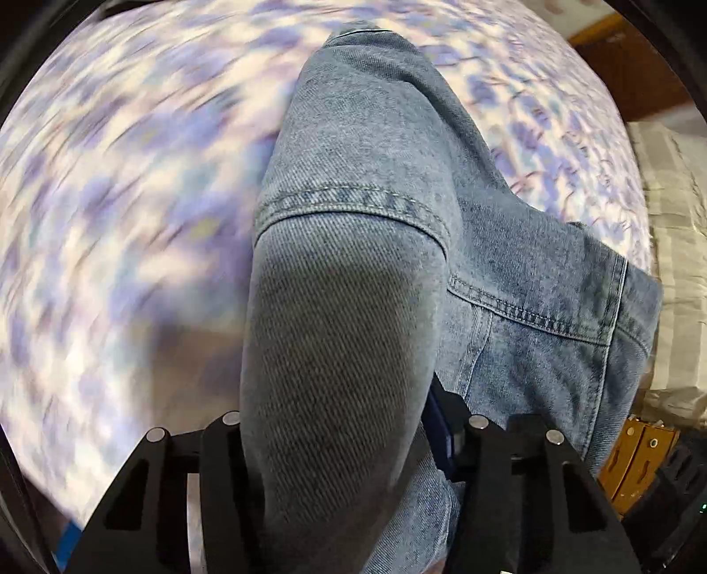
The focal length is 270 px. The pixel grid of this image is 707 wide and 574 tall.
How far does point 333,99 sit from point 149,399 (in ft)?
0.607

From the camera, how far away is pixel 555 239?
158 mm

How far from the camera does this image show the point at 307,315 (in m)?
0.064

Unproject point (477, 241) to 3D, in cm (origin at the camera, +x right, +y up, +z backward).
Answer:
(7.4, 3.4, -14.8)

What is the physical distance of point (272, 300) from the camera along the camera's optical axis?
0.220ft

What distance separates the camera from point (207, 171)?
129 mm

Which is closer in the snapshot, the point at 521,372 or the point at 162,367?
the point at 162,367

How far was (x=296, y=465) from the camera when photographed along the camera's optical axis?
56mm

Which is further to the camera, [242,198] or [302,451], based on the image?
[242,198]

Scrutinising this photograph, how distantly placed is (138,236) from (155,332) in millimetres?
56

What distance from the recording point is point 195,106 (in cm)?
12.4

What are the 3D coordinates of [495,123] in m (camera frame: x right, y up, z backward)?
(0.133, 0.163, -0.188)

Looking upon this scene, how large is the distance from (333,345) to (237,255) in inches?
3.81

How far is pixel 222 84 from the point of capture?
0.129 m

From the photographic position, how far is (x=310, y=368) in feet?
0.202

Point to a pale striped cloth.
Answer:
(672,247)

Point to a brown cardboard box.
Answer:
[636, 459]

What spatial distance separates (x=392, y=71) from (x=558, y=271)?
0.567 feet

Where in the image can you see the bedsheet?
[111,176]

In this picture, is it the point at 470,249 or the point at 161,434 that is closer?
the point at 161,434
